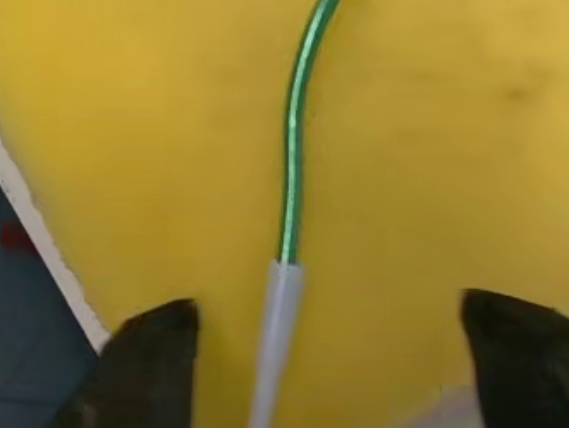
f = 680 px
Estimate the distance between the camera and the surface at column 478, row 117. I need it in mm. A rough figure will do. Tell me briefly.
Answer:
I'd say 112 millimetres.
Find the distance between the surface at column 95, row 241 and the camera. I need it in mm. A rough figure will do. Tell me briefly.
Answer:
107 millimetres or so.
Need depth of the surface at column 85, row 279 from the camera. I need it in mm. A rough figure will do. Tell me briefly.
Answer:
I'd say 107 millimetres.
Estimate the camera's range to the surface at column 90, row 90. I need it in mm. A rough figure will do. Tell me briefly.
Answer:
About 108 millimetres from the camera.
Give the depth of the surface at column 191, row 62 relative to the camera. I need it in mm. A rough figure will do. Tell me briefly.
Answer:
Close to 109 millimetres.
